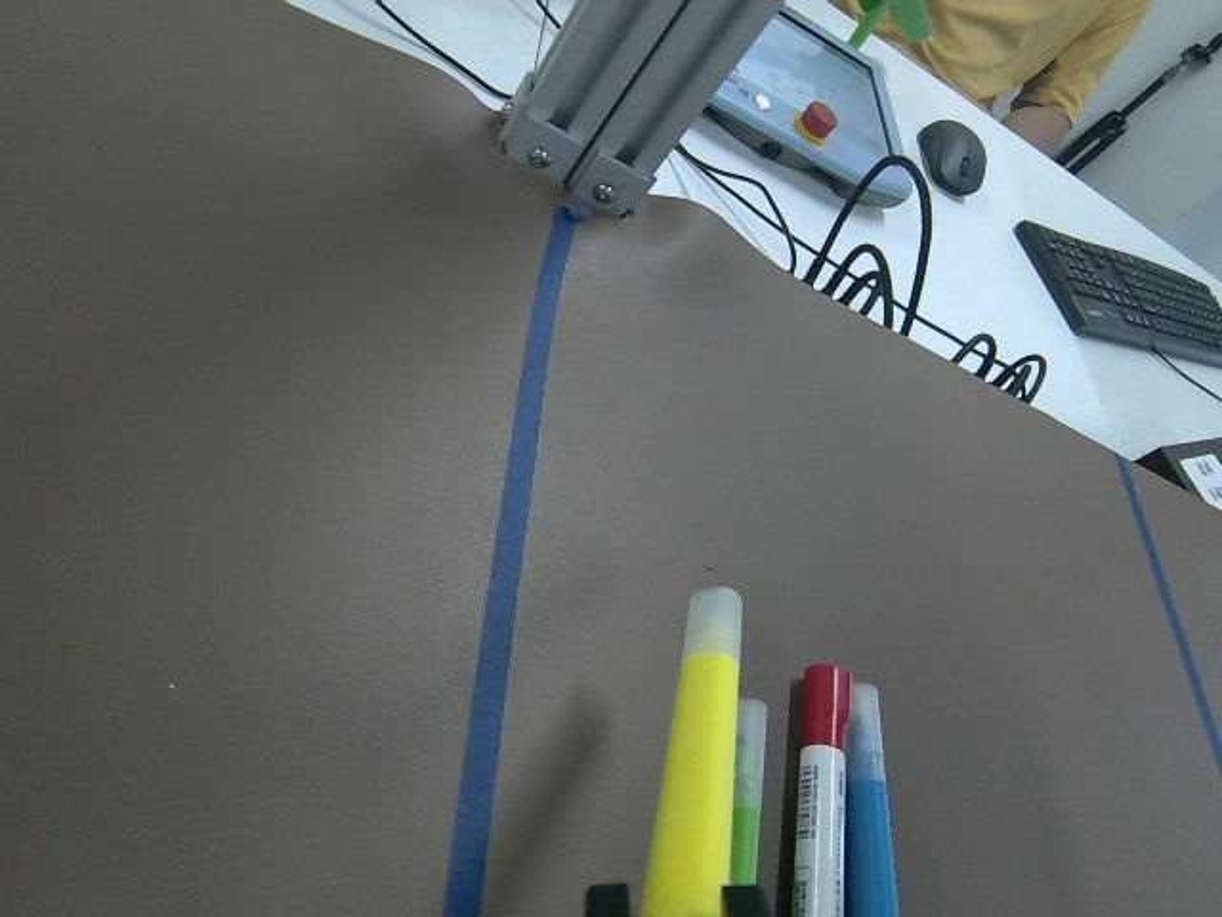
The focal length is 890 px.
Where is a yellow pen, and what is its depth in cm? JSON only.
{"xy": [690, 854], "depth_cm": 16.9}
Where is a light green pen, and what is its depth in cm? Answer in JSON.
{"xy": [753, 711], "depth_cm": 29.0}
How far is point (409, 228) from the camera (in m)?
0.338
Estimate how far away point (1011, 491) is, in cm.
47.6
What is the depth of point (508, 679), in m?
0.263
